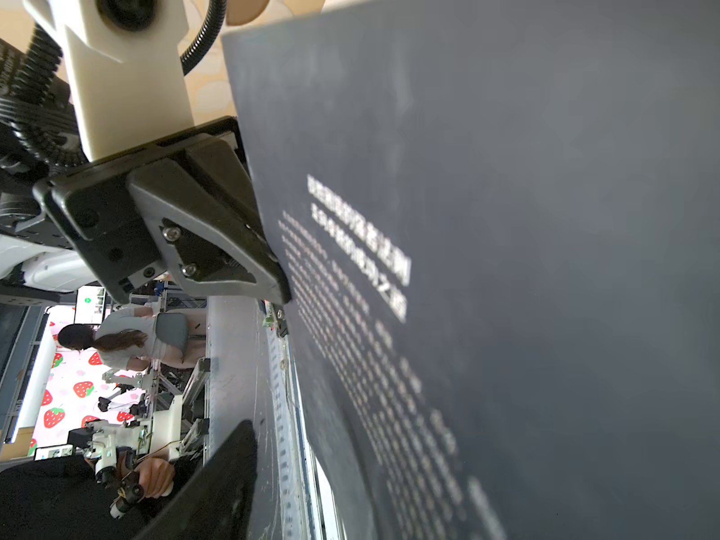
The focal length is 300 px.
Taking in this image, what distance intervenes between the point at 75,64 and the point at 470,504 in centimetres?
19.8

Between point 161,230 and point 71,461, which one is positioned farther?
point 71,461

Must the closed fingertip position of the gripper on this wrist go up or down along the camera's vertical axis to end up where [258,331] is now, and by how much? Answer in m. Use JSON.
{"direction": "down", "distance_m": 0.037}

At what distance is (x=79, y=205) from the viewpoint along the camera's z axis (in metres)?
0.128

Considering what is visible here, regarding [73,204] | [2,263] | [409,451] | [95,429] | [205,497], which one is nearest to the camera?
[205,497]

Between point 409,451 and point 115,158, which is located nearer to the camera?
point 409,451

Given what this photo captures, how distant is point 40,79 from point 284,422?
0.325 m

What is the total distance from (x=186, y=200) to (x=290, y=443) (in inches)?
10.69

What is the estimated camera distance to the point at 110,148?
13.8cm

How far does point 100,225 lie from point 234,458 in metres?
0.130

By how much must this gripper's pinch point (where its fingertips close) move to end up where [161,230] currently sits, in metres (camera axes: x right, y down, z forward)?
(-0.096, -0.068, 0.051)

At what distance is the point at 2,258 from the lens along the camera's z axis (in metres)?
0.279

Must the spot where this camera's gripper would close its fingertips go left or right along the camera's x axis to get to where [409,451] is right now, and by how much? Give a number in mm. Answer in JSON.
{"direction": "right", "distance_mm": 18}

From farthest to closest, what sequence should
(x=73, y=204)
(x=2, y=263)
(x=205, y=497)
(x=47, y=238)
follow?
1. (x=2, y=263)
2. (x=47, y=238)
3. (x=73, y=204)
4. (x=205, y=497)

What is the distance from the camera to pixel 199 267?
0.162 meters

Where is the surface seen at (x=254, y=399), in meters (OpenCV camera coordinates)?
(-0.152, 0.172, 0.428)

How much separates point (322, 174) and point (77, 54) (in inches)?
5.50

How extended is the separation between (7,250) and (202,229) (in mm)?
306

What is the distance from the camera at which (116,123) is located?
0.136 meters

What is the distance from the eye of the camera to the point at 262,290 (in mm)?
135

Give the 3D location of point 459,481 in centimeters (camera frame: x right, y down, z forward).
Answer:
(2.2, 4.4, 7.0)

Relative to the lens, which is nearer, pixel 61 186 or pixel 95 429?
pixel 61 186

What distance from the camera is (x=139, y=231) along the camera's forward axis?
0.509ft

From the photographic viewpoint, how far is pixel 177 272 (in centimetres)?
16.5

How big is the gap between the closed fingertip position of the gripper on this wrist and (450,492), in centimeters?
3.7

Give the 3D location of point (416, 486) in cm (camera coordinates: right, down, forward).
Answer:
(1.5, 5.6, 8.6)

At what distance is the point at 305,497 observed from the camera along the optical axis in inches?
11.00
